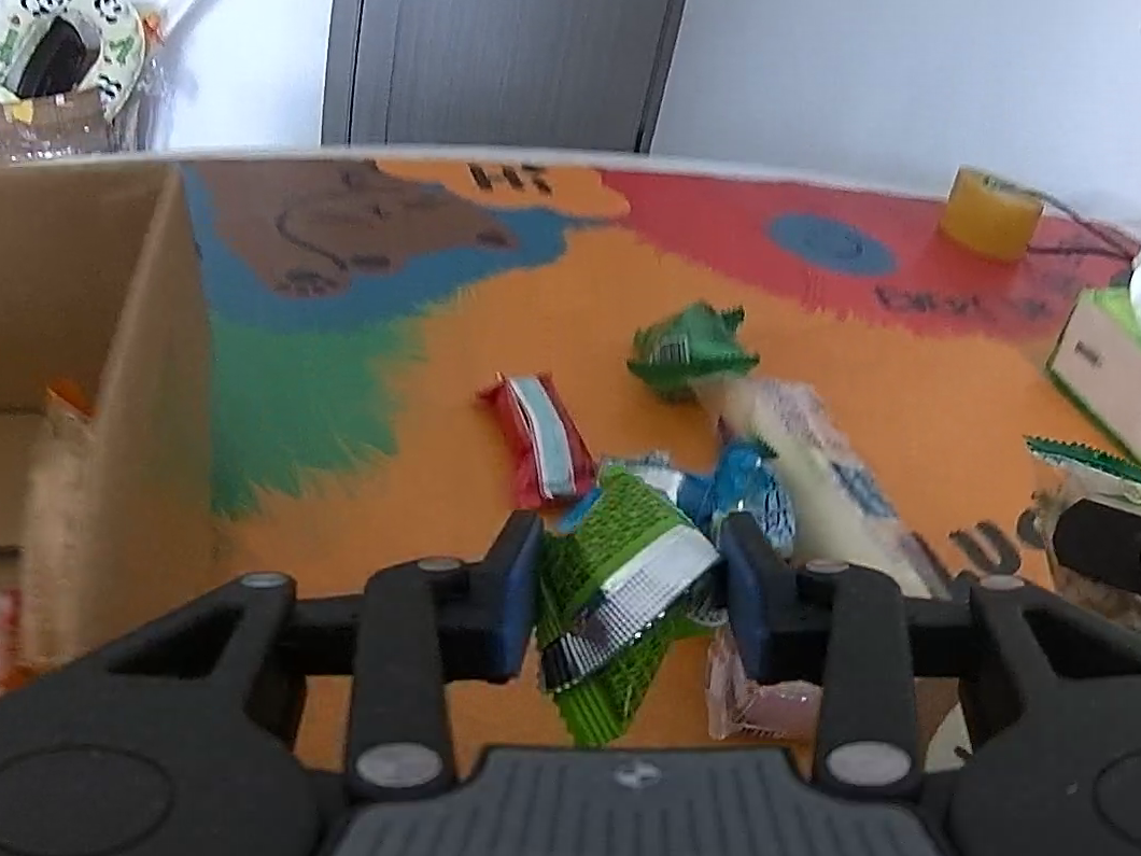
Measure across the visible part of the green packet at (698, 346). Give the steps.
Physical size ≈ 4.7 cm
Opposite edges: (633, 373), (736, 331)
Size in pixels = √((736 − 633)² + (373 − 331)²) = 111 px
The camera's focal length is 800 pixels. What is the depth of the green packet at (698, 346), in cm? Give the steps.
Depth = focal length × physical size ÷ size in pixels = 800 × 4.7 ÷ 111 = 33.9 cm
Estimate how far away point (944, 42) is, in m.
1.12
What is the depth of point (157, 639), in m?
0.07
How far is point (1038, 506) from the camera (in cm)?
33.0
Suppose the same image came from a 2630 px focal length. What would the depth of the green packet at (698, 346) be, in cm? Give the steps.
Depth = focal length × physical size ÷ size in pixels = 2630 × 4.7 ÷ 111 = 111.4 cm
